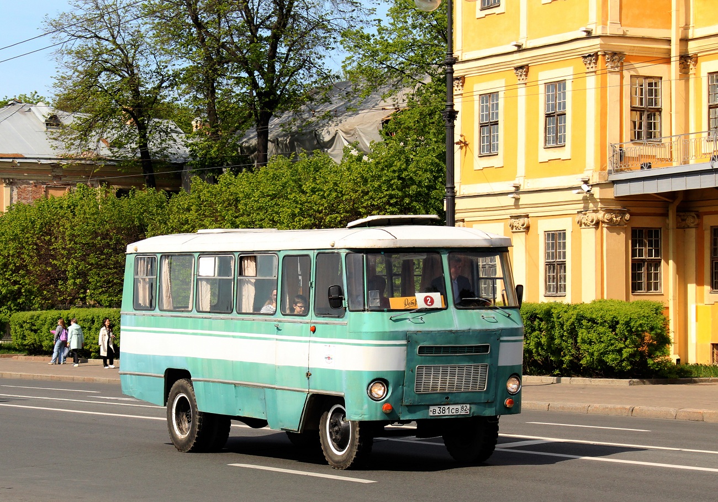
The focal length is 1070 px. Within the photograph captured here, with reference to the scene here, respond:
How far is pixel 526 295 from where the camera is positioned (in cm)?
3167

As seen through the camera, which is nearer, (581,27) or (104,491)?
(104,491)

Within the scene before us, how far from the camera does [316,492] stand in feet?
34.1

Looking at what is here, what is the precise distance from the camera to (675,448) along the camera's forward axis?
45.2 ft

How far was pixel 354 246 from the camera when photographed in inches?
467

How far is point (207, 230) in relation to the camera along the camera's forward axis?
580 inches

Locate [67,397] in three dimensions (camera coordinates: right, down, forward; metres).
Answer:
(-6.62, 3.33, 24.30)

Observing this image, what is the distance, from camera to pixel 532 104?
1244 inches

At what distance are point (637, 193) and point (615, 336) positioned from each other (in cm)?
541

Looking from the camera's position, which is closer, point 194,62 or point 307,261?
point 307,261

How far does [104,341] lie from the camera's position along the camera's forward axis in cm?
3688

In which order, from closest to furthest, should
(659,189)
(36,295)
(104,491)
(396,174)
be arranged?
(104,491)
(659,189)
(396,174)
(36,295)

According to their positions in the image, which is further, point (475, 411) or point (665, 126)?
point (665, 126)

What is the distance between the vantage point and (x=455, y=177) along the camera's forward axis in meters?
35.5

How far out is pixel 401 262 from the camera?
12.0 meters

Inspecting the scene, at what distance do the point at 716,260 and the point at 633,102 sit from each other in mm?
4933

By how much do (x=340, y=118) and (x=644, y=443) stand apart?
130 ft

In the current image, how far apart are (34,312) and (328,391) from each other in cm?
3442

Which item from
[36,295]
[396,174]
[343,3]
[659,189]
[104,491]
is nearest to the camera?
[104,491]

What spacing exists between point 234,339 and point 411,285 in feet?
8.85

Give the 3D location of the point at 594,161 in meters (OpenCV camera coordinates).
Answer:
(6.54, -2.49, 29.70)

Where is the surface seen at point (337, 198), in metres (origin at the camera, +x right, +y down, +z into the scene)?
(-0.75, -1.80, 36.56)

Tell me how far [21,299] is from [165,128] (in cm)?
1687
